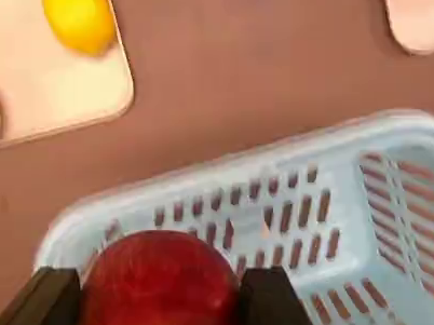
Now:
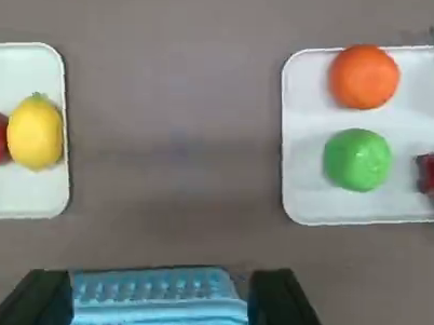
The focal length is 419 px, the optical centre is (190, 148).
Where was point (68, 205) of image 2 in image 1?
[134, 98]
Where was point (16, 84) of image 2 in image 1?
out of view
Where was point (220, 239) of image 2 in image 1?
[323, 96]
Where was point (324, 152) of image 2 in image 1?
out of view
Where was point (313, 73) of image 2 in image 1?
out of view
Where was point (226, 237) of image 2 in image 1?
[329, 91]
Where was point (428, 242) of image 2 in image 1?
out of view
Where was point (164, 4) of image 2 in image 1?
out of view
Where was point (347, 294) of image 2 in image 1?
out of view
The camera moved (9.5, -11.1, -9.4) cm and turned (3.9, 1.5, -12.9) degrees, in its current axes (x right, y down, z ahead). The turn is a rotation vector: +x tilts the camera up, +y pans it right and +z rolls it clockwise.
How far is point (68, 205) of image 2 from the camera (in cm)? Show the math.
Match in image 1: (134, 98)
Lens distortion: small
Corrected for the turn = (134, 98) rotated by (-3.9, -1.5, 12.9) degrees = (133, 114)
Disparity in y = 114 - 205 = -91 px
Pixels from centre = 114 - 148 = -34 px
Depth = (focal length * move down - pixels from centre * move ahead) / disparity = (419 * (-11.1) - (-34) * (-9.4)) / (-91) = (-4650.9 - 319.6) / (-91) = -4970.5 / (-91) = 54.6 cm
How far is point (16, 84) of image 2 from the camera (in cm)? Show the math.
Match in image 1: out of view, so can't triangulate
Depth ~ 52.3 cm
